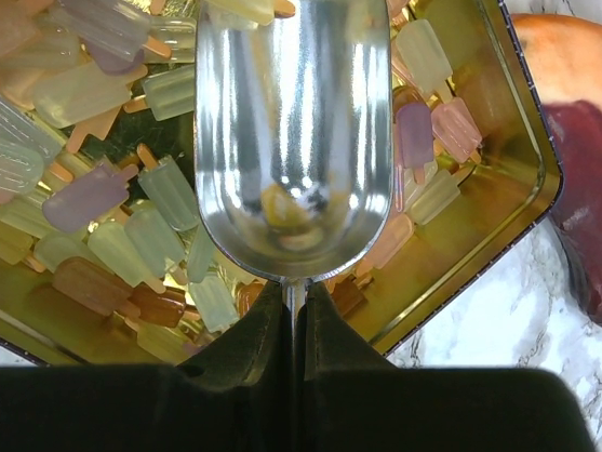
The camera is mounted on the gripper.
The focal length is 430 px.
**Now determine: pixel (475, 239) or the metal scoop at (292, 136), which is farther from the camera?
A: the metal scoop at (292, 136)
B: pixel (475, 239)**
B: pixel (475, 239)

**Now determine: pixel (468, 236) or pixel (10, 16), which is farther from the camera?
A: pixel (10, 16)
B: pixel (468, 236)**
B: pixel (468, 236)

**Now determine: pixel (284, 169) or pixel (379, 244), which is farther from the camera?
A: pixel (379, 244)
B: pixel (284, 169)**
A: pixel (379, 244)

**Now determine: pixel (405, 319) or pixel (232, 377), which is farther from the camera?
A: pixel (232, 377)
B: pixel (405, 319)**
B: pixel (405, 319)

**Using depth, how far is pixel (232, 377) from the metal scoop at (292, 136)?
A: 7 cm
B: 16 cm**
A: 7 cm

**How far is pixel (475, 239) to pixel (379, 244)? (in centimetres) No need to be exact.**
4 cm

